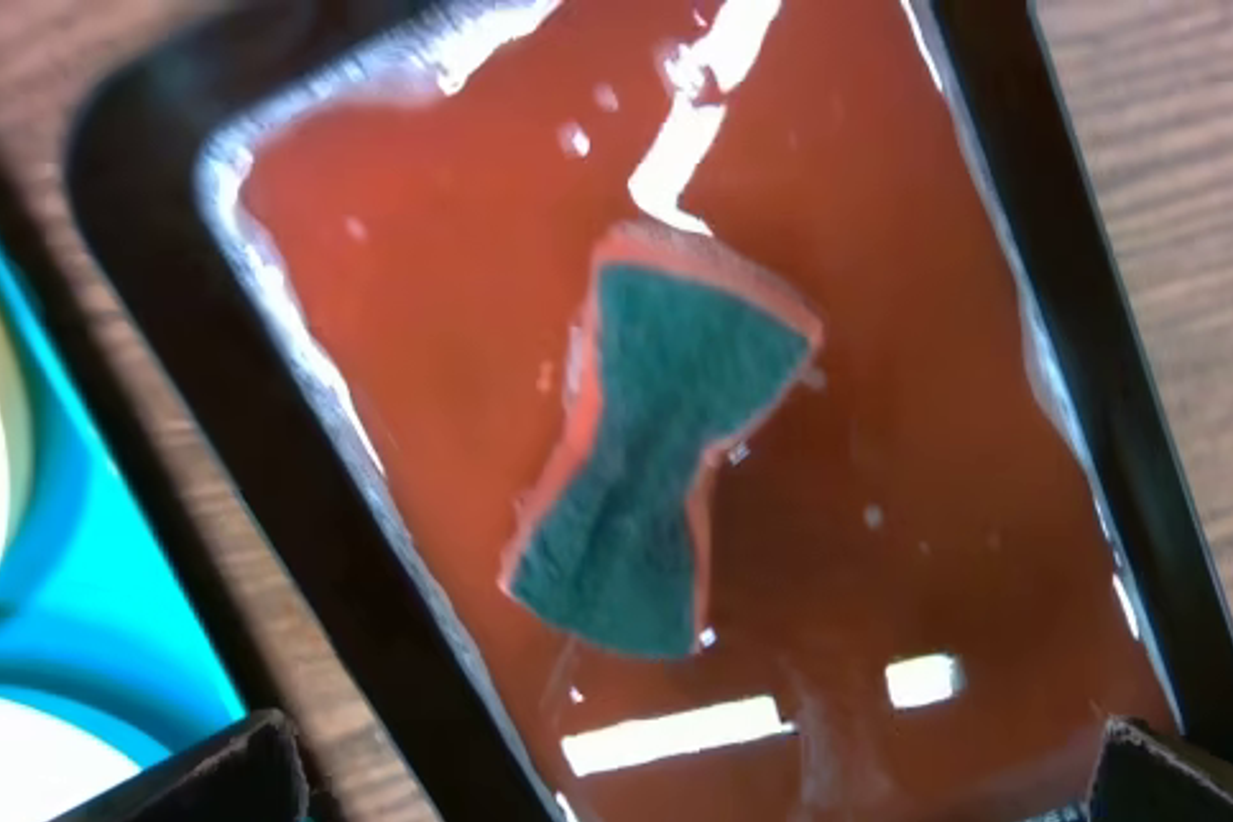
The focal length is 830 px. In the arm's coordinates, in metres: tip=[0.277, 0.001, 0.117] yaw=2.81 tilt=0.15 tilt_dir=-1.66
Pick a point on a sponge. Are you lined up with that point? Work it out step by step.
Sponge: at (642, 460)
Where the gripper would land: (711, 477)
Gap right in the image ~ -0.015 m
Gap up in the image ~ 0.007 m
Image right, in the arm's axes = (cos(yaw), sin(yaw)) = (cos(2.81), sin(2.81)) = (-0.946, 0.326)
Image up, in the arm's axes = (-sin(yaw), cos(yaw)) = (-0.326, -0.946)
Move = gap right * image right + gap up * image up = -0.015 * (-0.946, 0.326) + 0.007 * (-0.326, -0.946) = (0.012, -0.012) m
Goal = tip + move = (0.277, 0.001) + (0.012, -0.012) = (0.289, -0.011) m
Distance to move = sqrt(0.012**2 + (-0.012)**2) = 0.017 m
Lined up (within 0.02 m)? 0.017 < 0.02, so yes
